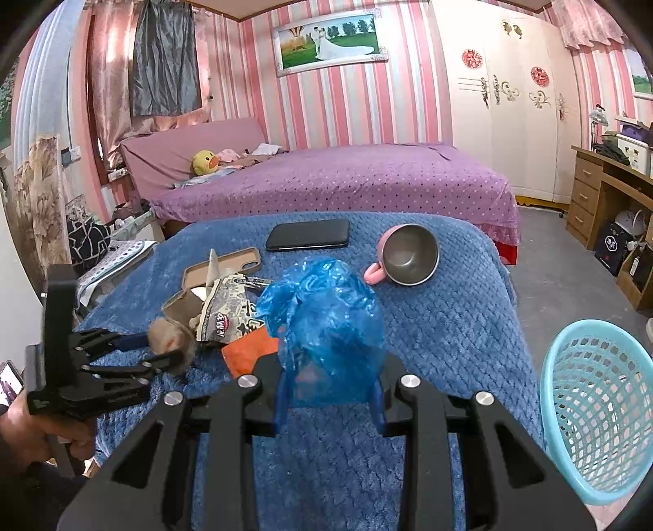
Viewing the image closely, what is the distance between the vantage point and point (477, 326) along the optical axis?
23.4 centimetres

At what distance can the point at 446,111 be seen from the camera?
193.6 cm

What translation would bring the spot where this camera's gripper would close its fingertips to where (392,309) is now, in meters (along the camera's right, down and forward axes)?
(0.074, 0.010, 0.154)

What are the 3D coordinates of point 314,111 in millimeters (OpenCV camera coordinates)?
(-156, -1844, 2542)

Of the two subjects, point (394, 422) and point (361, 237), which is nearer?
point (394, 422)

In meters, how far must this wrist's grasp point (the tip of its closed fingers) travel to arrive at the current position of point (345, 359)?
0.05

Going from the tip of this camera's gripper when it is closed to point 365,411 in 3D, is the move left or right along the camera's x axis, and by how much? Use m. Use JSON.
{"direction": "right", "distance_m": 0.030}

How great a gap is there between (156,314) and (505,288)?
1.719 ft

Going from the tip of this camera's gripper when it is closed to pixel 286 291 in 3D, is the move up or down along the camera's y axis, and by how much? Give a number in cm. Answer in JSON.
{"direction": "up", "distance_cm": 2.7}

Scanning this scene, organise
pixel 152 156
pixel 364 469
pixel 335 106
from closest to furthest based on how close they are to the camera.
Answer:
pixel 364 469, pixel 152 156, pixel 335 106

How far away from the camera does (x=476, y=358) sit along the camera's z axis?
0.667 feet

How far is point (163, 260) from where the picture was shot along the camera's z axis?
0.47m

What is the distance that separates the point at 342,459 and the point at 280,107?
328.1 centimetres

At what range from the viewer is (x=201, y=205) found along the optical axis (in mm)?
1256

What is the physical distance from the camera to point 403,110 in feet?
7.51

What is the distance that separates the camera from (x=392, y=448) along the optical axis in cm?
15.1

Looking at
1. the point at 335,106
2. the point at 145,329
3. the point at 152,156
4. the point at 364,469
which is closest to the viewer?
the point at 364,469

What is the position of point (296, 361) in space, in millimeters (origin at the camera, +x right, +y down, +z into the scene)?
(-11, 32, 84)

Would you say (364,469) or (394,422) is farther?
(364,469)

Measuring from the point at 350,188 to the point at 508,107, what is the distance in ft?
6.39

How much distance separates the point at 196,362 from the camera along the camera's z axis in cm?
24.3

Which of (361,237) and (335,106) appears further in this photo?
(335,106)

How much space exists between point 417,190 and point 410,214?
52.5 centimetres

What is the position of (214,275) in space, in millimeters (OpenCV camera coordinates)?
(-152, 9, 312)

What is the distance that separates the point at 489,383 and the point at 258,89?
3.46 meters

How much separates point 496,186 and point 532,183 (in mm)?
1660

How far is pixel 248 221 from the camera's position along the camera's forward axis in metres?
0.57
